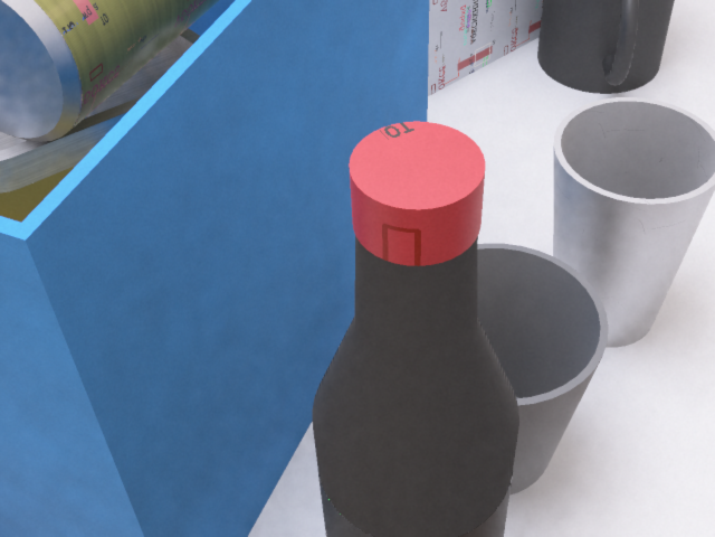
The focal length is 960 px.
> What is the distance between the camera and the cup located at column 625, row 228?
That's 40.0 cm.
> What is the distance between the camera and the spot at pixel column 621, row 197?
The spot at pixel column 621, row 197 sits about 38.9 cm away.
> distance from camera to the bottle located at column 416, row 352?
Maybe 23.5 cm.
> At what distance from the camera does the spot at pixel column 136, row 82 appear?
The depth is 39.8 cm.
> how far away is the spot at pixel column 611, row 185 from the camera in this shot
46.3 cm or so.
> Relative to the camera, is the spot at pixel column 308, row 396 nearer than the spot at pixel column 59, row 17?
No
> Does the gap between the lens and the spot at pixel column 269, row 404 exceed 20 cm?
Yes
